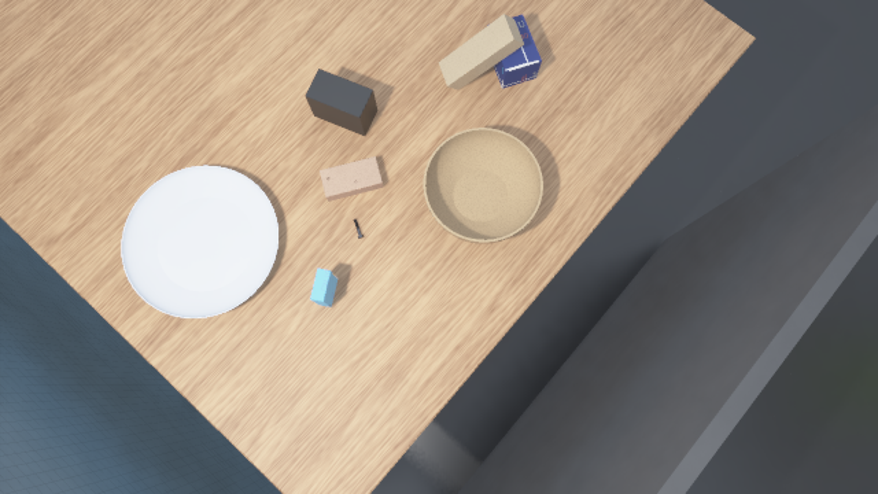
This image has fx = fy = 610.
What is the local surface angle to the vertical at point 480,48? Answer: 51°
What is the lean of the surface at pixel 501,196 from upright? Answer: 88°
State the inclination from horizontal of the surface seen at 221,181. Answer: 26°
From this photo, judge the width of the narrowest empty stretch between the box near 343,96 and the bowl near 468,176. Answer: 0.113 m
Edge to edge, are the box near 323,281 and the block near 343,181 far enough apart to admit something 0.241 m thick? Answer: nope
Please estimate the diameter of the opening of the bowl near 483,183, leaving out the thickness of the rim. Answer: 0.158 m
